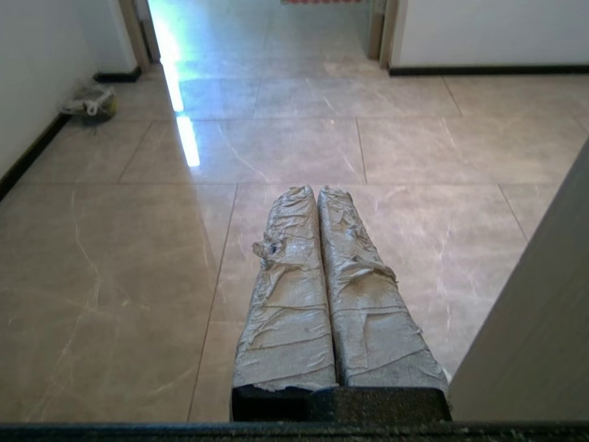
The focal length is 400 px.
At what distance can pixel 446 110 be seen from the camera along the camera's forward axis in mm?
1602

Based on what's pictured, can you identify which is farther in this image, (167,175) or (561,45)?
(561,45)

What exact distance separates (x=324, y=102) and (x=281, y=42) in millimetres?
742

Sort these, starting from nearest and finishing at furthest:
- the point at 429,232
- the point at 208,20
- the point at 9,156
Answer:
the point at 429,232 → the point at 9,156 → the point at 208,20

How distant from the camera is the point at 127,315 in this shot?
0.921m

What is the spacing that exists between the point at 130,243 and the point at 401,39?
4.588 ft

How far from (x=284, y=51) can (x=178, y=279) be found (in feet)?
4.983

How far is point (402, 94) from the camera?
169.4 cm

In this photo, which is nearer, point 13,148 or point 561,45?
point 13,148

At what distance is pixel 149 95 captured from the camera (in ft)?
5.697

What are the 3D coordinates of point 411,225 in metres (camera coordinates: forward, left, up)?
(1.131, -0.326, -0.013)

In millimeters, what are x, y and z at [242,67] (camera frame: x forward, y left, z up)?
(1933, 261, 752)

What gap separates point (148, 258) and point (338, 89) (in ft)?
3.685

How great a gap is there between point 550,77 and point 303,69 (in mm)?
1118

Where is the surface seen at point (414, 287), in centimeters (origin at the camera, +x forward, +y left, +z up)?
(97.7, -28.9, -16.2)

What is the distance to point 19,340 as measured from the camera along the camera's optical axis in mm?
874

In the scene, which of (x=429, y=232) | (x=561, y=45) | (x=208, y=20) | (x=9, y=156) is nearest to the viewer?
(x=429, y=232)

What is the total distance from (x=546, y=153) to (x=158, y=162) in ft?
4.399

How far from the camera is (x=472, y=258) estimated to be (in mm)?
1045

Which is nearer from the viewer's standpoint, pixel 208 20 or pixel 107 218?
pixel 107 218

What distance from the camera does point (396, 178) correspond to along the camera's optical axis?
1.285 meters

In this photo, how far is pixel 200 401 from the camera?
30.65 inches

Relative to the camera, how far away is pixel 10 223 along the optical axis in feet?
3.784
